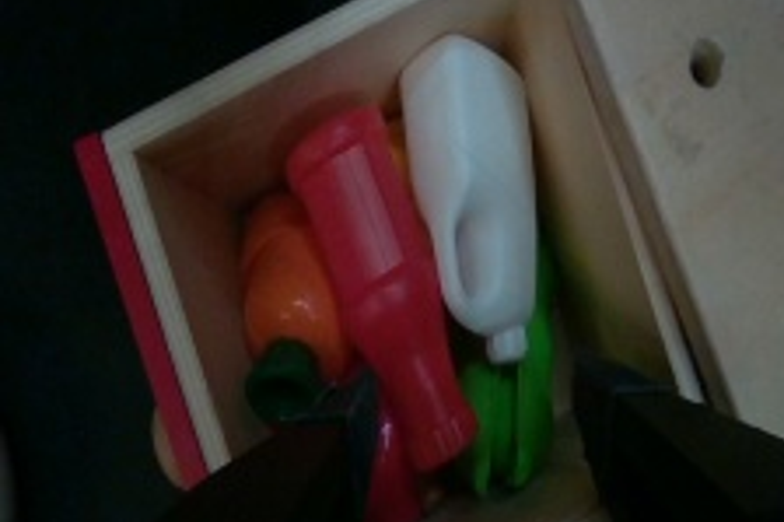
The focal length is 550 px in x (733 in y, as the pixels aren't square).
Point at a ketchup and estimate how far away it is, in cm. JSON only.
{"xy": [355, 253], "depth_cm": 14.4}
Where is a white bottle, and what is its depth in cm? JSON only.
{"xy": [477, 183], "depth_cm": 15.0}
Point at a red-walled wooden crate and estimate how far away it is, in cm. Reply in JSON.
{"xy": [134, 261], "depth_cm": 12.6}
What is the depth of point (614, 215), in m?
0.142
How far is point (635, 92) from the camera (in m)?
0.127
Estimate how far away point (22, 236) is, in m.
0.198
